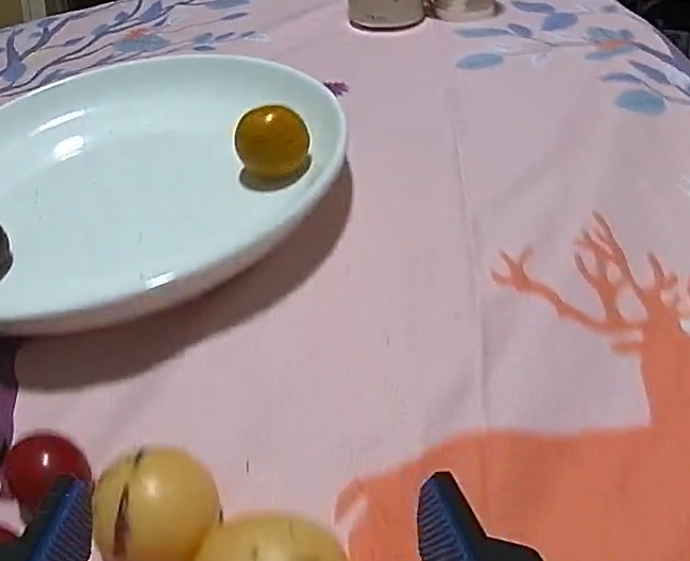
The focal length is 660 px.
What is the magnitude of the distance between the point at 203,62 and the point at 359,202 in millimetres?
168

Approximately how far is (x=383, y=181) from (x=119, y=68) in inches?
8.23

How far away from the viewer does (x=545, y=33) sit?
49.4 centimetres

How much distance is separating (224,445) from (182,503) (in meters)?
0.05

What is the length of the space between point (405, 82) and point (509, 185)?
0.498 feet

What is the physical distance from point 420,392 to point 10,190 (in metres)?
0.28

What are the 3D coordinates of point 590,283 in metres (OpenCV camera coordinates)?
(0.103, 0.000, 0.261)

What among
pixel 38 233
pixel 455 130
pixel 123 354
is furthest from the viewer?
pixel 455 130

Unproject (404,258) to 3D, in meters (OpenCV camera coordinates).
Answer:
(0.026, -0.010, 0.286)

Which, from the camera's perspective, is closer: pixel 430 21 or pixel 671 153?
pixel 671 153

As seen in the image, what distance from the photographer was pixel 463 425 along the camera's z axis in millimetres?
213

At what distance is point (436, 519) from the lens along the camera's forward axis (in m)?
0.11

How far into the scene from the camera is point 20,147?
380 mm

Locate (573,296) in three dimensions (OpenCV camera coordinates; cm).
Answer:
(9.3, 0.6, 25.5)

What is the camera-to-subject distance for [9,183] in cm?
36.0

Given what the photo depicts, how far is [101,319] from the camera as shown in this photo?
9.34 inches

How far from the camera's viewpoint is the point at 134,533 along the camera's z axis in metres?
0.16

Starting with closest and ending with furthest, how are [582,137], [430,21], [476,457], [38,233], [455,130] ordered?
1. [476,457]
2. [38,233]
3. [582,137]
4. [455,130]
5. [430,21]

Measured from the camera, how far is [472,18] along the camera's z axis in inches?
20.91

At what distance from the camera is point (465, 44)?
488 millimetres

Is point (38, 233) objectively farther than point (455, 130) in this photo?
No

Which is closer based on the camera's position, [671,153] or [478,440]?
[478,440]

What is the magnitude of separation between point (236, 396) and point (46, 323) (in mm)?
80
